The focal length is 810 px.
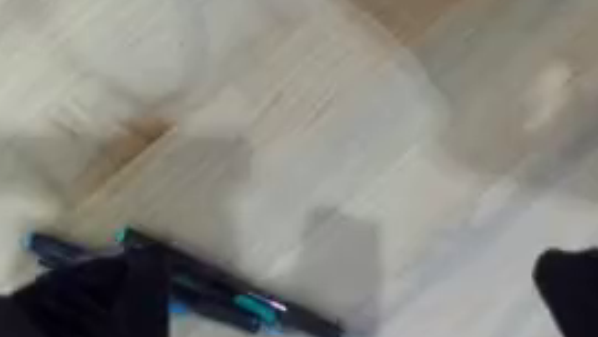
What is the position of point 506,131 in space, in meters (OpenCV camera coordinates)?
(0.113, -0.020, 0.475)

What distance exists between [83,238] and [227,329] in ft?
0.297

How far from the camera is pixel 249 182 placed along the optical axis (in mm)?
434

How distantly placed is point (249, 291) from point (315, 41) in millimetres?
140

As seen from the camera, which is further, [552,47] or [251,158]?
[552,47]

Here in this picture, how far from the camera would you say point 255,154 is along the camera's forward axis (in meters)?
0.436

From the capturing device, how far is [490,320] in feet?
1.527

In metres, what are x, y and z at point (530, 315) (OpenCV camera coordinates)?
(0.126, 0.082, 0.472)

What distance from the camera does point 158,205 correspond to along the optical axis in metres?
0.421

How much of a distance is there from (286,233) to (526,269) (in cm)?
13.8

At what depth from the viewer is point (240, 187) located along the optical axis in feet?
1.420

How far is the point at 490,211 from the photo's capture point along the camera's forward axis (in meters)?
0.469

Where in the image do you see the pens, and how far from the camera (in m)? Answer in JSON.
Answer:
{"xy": [189, 287], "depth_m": 0.414}

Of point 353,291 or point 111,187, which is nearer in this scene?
point 111,187

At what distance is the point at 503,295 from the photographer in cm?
46.8

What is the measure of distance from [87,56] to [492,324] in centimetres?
26.6

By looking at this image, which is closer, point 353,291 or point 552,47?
point 353,291

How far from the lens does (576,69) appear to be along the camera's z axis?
488 mm
